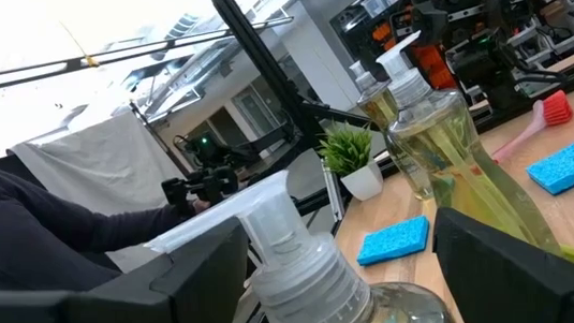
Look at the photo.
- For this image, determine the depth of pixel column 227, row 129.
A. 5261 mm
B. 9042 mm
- A
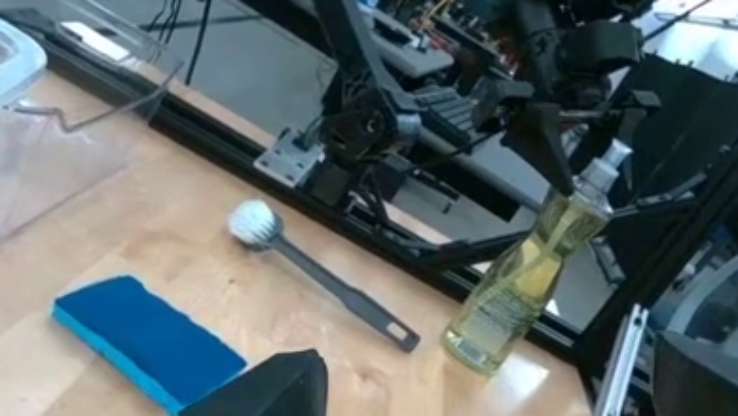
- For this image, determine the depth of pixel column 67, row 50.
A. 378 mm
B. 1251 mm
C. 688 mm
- C
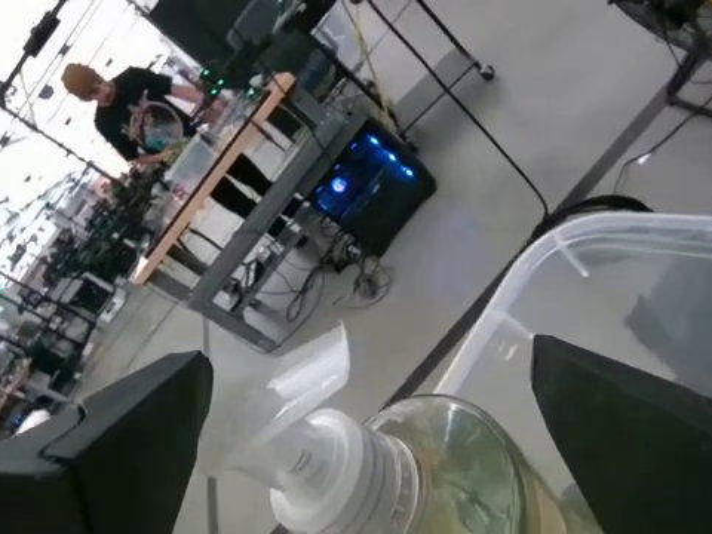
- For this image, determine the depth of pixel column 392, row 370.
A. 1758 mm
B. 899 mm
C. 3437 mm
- A
